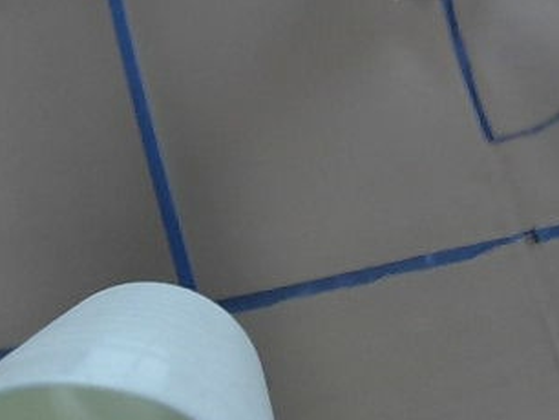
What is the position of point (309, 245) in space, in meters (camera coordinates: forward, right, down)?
(0.549, 0.019, 0.023)

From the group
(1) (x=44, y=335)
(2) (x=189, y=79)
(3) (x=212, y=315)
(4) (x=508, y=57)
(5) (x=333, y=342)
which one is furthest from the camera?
(4) (x=508, y=57)

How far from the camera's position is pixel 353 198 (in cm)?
57.2

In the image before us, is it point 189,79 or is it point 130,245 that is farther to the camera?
point 189,79

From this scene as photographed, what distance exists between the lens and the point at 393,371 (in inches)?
21.07

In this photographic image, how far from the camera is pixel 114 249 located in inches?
19.95

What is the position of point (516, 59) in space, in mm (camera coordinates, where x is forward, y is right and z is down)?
(660, 179, -114)

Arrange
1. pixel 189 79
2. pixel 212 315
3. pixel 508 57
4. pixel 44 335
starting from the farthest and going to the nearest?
1. pixel 508 57
2. pixel 189 79
3. pixel 212 315
4. pixel 44 335

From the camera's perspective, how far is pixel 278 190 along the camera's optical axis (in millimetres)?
556

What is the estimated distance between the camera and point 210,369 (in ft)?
0.543

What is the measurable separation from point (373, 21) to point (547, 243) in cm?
20.2

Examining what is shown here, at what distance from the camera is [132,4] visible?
57.1cm

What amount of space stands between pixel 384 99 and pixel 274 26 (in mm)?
93

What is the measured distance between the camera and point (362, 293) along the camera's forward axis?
1.800 feet

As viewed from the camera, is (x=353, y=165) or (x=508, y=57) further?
(x=508, y=57)

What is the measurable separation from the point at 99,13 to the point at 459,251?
289 mm

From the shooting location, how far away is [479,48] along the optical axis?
2.137ft

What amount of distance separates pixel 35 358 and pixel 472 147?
1.642 ft

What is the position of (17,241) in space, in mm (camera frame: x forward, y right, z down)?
(490, -154, 19)

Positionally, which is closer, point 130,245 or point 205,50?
point 130,245

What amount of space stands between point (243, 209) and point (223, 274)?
4.7cm

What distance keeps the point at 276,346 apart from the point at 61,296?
133 millimetres

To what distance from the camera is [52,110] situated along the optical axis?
0.526 meters
